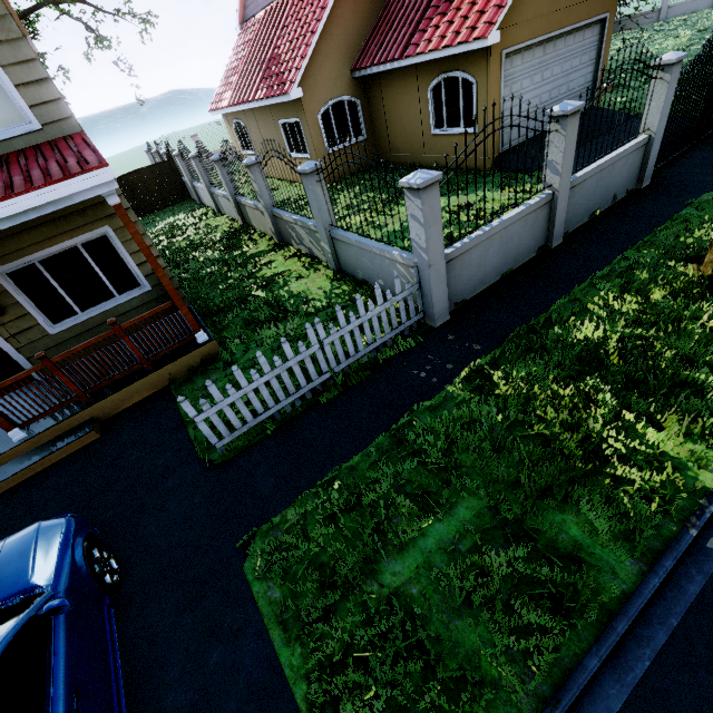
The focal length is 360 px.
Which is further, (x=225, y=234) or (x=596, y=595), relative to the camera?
(x=225, y=234)

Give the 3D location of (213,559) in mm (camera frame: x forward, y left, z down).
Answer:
(4051, 1627, 2310)

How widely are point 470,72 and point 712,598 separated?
12.7m

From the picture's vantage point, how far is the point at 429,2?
11227 millimetres

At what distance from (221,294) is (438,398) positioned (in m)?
6.54

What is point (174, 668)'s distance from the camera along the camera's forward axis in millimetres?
3365

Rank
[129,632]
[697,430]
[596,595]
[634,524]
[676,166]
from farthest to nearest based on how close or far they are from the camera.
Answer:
[676,166], [697,430], [129,632], [634,524], [596,595]

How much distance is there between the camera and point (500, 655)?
2.98m

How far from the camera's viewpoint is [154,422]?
598cm

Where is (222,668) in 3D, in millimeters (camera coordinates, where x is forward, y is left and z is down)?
(3285, 1237, 2880)

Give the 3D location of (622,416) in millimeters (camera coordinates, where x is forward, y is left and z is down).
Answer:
(4215, -3141, 705)

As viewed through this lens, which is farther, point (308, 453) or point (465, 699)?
point (308, 453)

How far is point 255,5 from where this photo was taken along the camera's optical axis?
1723 cm

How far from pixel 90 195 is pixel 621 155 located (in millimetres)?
9819

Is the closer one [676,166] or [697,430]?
[697,430]

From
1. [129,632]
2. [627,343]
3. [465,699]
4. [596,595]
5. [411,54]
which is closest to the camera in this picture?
[465,699]

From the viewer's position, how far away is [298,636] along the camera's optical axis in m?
3.35

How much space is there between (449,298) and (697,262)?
12.9ft

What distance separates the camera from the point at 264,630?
3.44 metres

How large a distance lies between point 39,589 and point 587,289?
817cm

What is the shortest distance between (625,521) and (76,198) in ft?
24.8

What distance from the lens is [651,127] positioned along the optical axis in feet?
25.4

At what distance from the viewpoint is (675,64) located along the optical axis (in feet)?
23.0
